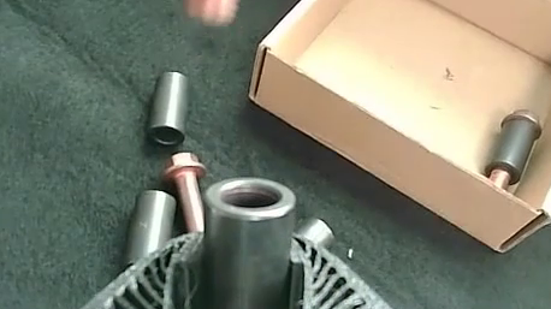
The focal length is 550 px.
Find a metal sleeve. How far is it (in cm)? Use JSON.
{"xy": [250, 212], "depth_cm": 10.9}
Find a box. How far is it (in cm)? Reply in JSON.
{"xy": [400, 63], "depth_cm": 31.8}
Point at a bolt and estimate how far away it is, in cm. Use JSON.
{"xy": [183, 170], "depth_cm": 25.0}
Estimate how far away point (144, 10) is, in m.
0.314
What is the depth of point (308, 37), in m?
0.301
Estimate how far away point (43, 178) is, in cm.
25.0
